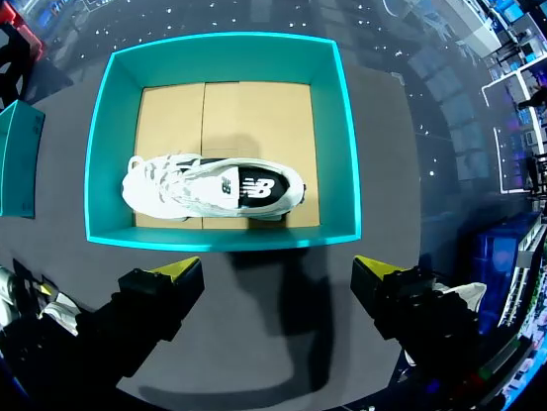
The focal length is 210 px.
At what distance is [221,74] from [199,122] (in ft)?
0.33

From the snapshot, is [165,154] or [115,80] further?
[165,154]

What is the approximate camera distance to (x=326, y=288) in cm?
38.9

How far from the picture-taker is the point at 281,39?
0.24m

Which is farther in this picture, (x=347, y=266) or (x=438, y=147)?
(x=438, y=147)

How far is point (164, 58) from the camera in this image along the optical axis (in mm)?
252

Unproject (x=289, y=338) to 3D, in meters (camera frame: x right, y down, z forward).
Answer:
(0.032, 0.283, 0.381)

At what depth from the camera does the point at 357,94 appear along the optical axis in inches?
15.66

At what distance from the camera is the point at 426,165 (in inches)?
39.41

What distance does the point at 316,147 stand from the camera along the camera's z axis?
37.2cm

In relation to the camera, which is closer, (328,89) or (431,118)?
(328,89)

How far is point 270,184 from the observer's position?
1.051 feet

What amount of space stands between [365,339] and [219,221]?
1.451ft

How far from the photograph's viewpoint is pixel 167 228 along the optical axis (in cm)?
34.3

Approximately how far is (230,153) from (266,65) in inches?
6.70

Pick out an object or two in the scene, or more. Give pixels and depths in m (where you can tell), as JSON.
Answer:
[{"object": "white sneaker", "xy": [210, 187], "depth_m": 0.268}, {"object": "teal cardboard shoebox", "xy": [225, 238]}]

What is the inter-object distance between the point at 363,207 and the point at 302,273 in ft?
0.59

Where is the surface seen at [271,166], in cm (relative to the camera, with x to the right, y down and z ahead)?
(-0.3, -5.1, 27.4)
